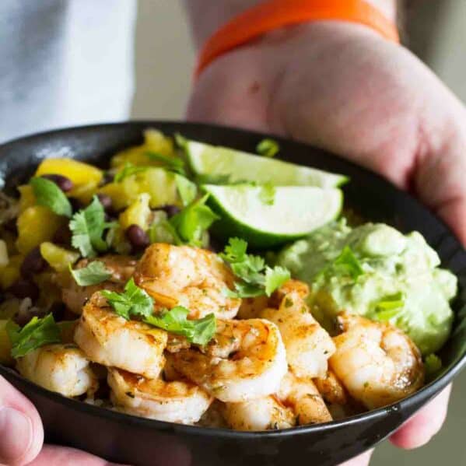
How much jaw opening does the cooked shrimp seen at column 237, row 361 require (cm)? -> 3.5
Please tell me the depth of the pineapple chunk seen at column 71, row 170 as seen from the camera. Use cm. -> 51.8
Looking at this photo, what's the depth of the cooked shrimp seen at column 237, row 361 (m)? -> 0.408
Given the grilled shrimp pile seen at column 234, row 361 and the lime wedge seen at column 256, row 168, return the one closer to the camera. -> grilled shrimp pile
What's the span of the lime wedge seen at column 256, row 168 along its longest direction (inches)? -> 2.7
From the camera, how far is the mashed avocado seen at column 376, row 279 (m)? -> 0.466
